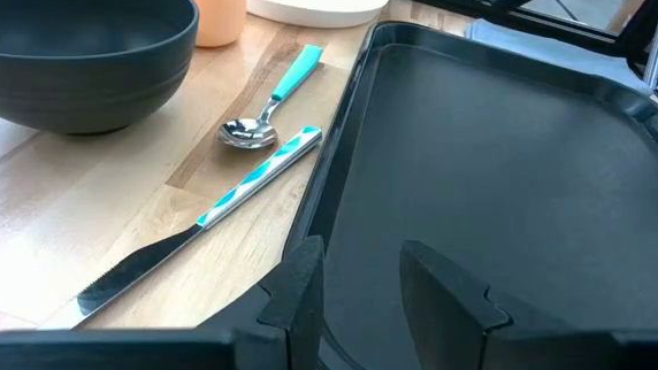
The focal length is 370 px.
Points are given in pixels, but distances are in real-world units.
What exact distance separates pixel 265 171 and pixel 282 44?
0.195 metres

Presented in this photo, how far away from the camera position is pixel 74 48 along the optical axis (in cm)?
27.9

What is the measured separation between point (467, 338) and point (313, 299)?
0.103 ft

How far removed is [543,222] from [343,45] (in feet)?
0.844

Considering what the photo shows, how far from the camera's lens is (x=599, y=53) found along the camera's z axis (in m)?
0.537

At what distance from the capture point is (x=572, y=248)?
249 millimetres

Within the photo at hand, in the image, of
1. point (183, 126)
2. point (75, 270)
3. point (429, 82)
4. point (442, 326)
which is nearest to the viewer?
point (442, 326)

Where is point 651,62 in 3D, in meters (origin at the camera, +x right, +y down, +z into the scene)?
(0.414, -0.157, 0.473)

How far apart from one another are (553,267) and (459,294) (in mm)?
206

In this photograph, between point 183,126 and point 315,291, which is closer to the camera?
point 315,291

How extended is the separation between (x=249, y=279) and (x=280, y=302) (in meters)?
0.134

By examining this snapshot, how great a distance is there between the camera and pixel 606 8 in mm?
578

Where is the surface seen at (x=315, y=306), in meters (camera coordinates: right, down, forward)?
(-0.003, 0.027, 0.083)

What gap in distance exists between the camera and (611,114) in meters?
0.390

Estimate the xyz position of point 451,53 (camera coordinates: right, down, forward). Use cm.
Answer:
(13.5, -14.5, 40.9)

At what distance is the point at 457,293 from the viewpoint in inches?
2.76

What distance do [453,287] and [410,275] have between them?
2.1 cm

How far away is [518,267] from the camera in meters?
0.230

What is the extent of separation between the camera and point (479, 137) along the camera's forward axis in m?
0.317

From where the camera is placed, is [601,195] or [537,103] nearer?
[601,195]

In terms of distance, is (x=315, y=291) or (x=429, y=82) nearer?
(x=315, y=291)

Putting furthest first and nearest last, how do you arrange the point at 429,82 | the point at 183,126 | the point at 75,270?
the point at 429,82 → the point at 183,126 → the point at 75,270

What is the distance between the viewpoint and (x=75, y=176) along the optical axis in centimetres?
22.0
